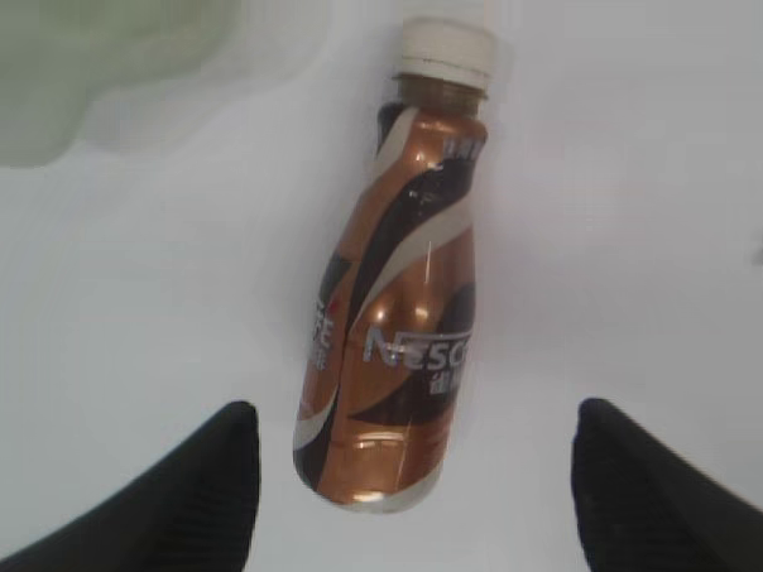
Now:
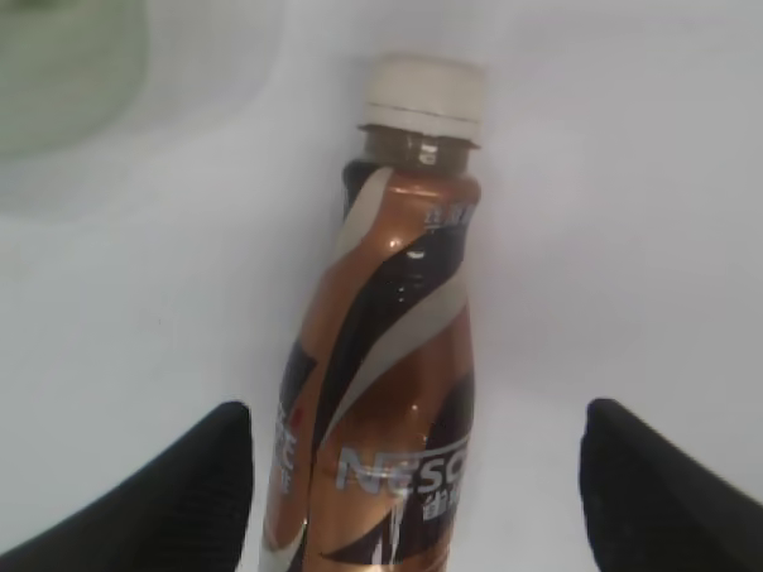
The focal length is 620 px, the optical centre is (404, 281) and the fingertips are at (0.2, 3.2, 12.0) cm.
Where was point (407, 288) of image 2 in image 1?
[425, 205]
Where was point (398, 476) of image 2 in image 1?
[412, 352]
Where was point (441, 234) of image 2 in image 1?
[454, 164]
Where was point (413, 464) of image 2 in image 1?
[424, 344]
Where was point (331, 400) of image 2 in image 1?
[362, 290]
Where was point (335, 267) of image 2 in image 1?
[369, 188]
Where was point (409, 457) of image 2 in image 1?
[422, 338]
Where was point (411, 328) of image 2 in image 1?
[427, 236]
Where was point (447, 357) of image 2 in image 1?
[455, 264]
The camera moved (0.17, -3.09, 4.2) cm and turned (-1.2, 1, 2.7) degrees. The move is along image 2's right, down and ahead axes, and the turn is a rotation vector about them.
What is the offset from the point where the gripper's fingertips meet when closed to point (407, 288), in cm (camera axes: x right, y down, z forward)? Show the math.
In image 1: (425, 205)
Lens distortion: small
With the camera's turn undone = (425, 205) rotated by (1.2, -1, -2.7) degrees = (410, 191)
Disparity in y = 191 − 288 = -97 px
Pixels from centre = 191 − 281 = -90 px
Depth = (focal length × move down − pixels from centre × move ahead) ÷ disparity = (620 × (-3.09) − (-90) × 4.2) ÷ (-97) = (-1915.8 − (-378)) ÷ (-97) = -1537.8 ÷ (-97) = 15.9 cm
Right of the camera = (x − centre x) × depth ÷ focal length = (407 − 404) × 15.9 ÷ 620 = 0.1 cm
Down from the camera = (y − centre y) × depth ÷ focal length = (288 − 281) × 15.9 ÷ 620 = 0.2 cm
Offset = (right, down, depth) − fingertips = (0.1, 0.2, 15.9) − (0.2, 3.2, 12.0) = (-0.1, -3.0, 3.9) cm
Between the fingers? no
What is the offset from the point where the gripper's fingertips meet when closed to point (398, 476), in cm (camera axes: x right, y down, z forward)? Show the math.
In image 1: (412, 352)
Lens distortion: small
With the camera's turn undone = (412, 352) rotated by (1.2, -1, -2.7) degrees = (404, 339)
Disparity in y = 339 − 476 = -137 px
Pixels from centre = 339 − 281 = 58 px
Depth = (focal length × move down − pixels from centre × move ahead) ÷ disparity = (620 × (-3.09) − 58 × 4.2) ÷ (-137) = (-1915.8 − 243.6) ÷ (-137) = -2159.4 ÷ (-137) = 15.8 cm
Right of the camera = (x − centre x) × depth ÷ focal length = (398 − 404) × 15.8 ÷ 620 = -0.2 cm
Down from the camera = (y − centre y) × depth ÷ focal length = (476 − 281) × 15.8 ÷ 620 = 5.0 cm
Offset = (right, down, depth) − fingertips = (-0.2, 5.0, 15.8) − (0.2, 3.2, 12.0) = (-0.4, 1.8, 3.8) cm
Between the fingers? no
